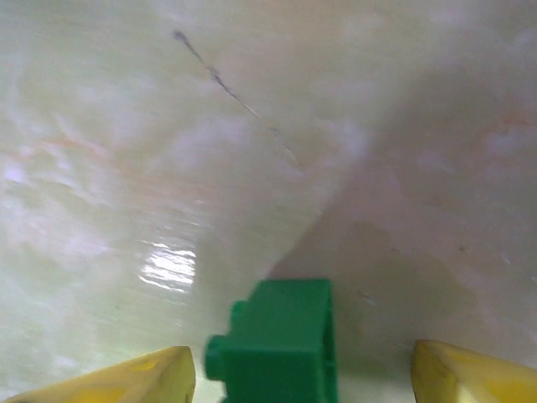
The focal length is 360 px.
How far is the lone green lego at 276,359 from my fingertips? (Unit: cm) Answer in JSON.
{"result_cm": 3.1}
